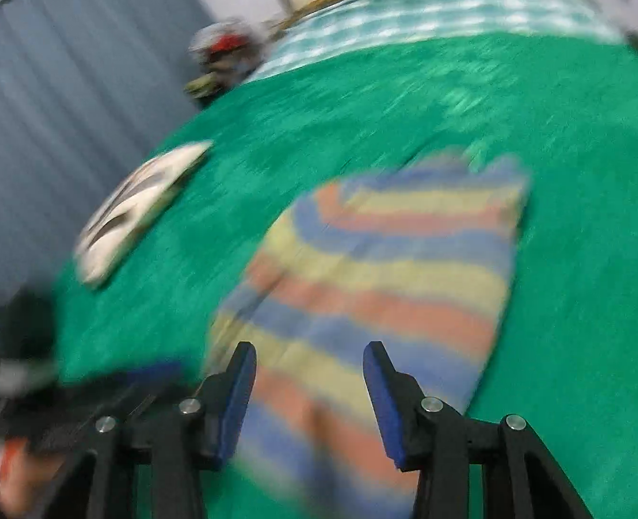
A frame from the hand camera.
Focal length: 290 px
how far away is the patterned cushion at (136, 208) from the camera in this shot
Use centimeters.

50.4

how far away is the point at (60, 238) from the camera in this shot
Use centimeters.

124.6

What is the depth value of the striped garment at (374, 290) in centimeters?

20.0

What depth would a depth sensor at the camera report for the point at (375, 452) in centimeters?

13.3

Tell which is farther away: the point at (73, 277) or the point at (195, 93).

point at (195, 93)

